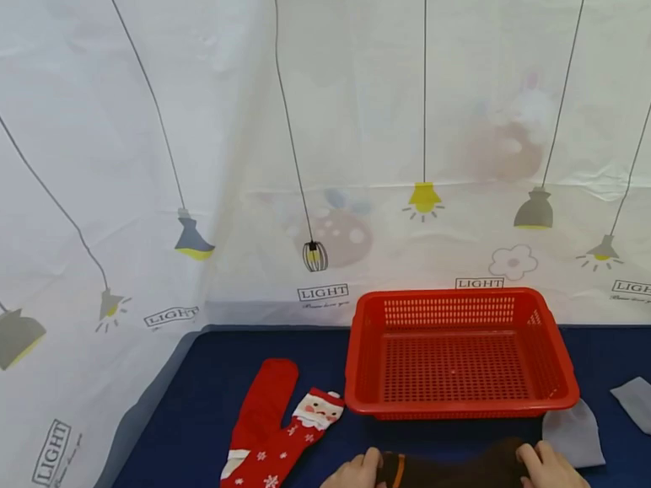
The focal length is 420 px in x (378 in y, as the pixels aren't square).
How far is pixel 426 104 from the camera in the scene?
56.6 cm

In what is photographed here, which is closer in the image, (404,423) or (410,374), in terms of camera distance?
(404,423)

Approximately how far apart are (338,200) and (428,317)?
31.8 cm

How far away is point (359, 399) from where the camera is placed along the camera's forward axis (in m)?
0.633

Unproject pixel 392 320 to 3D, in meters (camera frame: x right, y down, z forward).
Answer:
(0.130, 0.167, 0.819)

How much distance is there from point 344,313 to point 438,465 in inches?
13.46

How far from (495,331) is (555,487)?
0.352 metres

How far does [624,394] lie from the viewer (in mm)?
625

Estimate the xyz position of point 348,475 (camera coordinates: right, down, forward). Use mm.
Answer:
(28, 316, 525)

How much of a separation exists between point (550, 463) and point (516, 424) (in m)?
0.140

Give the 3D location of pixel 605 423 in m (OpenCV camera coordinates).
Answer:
(0.441, 0.319, 0.602)

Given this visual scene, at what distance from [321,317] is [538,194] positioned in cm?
47.6

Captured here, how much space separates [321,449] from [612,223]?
0.611 meters

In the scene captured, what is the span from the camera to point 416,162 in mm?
622

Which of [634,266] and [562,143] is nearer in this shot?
[562,143]

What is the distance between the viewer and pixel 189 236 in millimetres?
720

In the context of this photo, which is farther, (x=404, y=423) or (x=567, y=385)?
(x=404, y=423)

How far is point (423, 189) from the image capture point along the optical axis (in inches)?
25.68

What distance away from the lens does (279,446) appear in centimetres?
67.7

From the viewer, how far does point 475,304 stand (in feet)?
2.554

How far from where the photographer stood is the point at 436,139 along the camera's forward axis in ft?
1.956
